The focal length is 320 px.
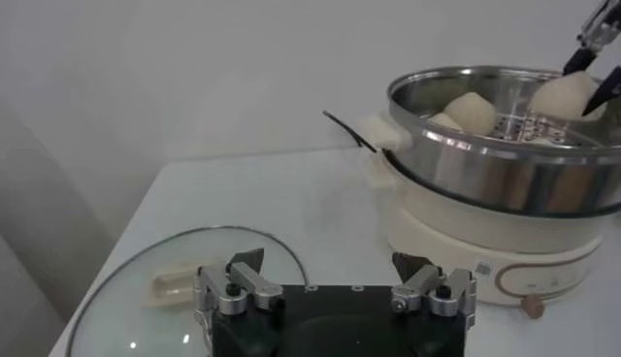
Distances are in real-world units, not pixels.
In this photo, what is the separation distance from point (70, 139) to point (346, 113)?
588mm

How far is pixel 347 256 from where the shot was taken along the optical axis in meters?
0.478

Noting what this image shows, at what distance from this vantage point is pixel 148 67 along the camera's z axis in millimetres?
612

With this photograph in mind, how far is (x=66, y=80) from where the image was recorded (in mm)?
602

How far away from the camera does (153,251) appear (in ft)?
1.562

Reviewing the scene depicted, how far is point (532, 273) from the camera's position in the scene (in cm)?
35.8

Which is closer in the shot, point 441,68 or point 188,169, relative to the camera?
point 441,68

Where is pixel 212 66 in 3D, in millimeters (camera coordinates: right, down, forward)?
(-197, -223, 626)

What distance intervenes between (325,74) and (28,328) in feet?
2.658

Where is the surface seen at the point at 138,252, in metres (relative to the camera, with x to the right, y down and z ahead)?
(-0.260, 0.109, 0.474)

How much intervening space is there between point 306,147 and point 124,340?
0.507m

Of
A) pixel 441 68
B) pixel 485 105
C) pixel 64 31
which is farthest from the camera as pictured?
pixel 64 31

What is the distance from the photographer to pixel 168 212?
1.864 feet

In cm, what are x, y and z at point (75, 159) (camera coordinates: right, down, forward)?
(-51.0, -4.4, 68.0)

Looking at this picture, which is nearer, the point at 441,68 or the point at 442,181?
the point at 442,181

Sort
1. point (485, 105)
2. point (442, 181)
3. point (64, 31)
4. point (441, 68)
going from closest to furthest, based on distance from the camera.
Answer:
point (442, 181) < point (485, 105) < point (441, 68) < point (64, 31)

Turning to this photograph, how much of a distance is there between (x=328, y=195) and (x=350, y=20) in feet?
1.107

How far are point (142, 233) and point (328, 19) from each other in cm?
50.7

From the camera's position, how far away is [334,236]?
517 mm

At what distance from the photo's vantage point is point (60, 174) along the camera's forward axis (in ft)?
2.269

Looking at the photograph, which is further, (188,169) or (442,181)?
(188,169)

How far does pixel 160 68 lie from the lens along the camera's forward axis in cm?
61.6

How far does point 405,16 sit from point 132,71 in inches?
21.20
